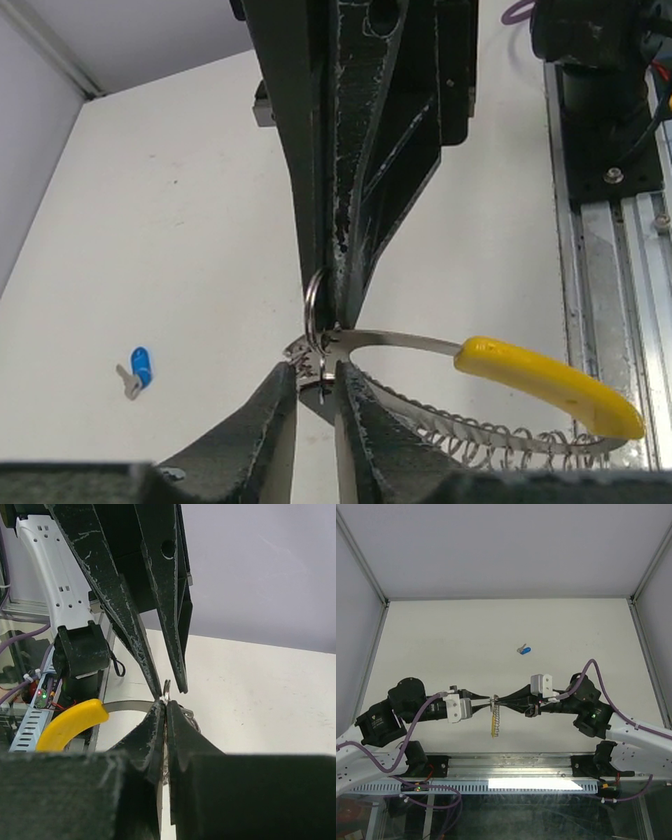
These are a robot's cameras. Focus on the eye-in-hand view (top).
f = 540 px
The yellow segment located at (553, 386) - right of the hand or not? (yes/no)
Yes
